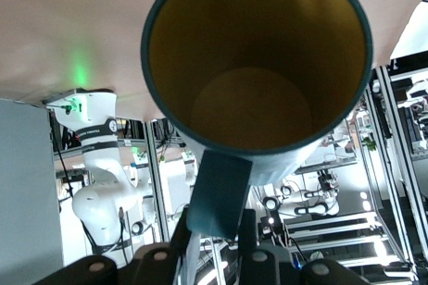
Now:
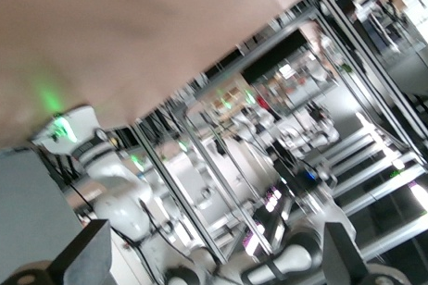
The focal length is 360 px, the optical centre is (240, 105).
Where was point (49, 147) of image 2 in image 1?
[58, 116]
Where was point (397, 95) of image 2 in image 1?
[418, 206]
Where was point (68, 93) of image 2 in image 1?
[98, 75]
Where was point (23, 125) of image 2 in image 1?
[43, 87]
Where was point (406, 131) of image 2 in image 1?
[410, 242]
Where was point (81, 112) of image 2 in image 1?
[103, 96]
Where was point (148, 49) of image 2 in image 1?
hidden
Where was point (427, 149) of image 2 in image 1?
[427, 274]
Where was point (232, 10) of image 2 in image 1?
hidden
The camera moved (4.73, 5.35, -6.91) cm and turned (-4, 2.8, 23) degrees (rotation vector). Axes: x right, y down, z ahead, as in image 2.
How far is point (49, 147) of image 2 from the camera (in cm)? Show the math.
Match in image 1: (58, 116)
Lens distortion: small
With the camera's turn undone = (58, 116) rotated by (4, -2.8, -23) degrees = (51, 167)
Disparity in y = 167 - 147 = 20 px
Pixels from centre = 167 - 105 = 62 px
Depth = (focal length * move down - pixels from centre * move ahead) / disparity = (360 * 5.35 - 62 * (-6.91)) / 20 = (1926 - (-428.42)) / 20 = 2354.42 / 20 = 117.7 cm
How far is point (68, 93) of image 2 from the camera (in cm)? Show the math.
Match in image 1: (98, 75)
Lens distortion: small
With the camera's turn undone = (98, 75) rotated by (4, -2.8, -23) degrees = (72, 112)
Disparity in y = 112 - 93 = 19 px
Pixels from centre = 112 - 105 = 7 px
Depth = (focal length * move down - pixels from centre * move ahead) / disparity = (360 * 5.35 - 7 * (-6.91)) / 19 = (1926 - (-48.37)) / 19 = 1974.37 / 19 = 103.9 cm
